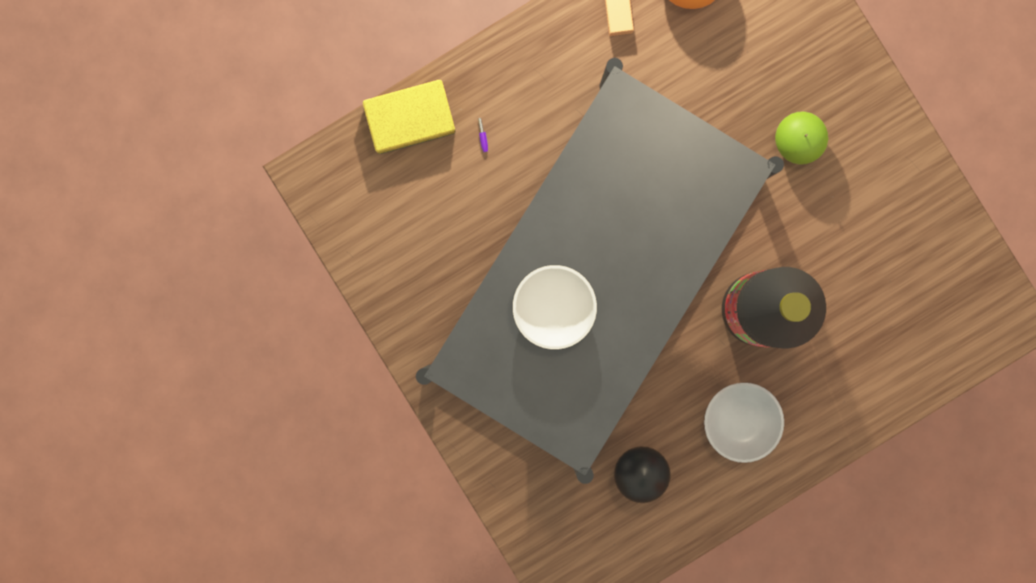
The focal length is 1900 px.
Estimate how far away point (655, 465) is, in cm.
221.4
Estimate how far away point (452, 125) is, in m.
2.25
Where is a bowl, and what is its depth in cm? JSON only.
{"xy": [554, 307], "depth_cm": 209.6}
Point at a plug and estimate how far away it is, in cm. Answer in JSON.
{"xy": [482, 137], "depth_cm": 227.3}
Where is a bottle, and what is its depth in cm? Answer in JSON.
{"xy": [774, 308], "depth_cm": 199.6}
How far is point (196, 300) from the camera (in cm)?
305.4
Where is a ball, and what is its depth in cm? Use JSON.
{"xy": [642, 474], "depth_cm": 220.8}
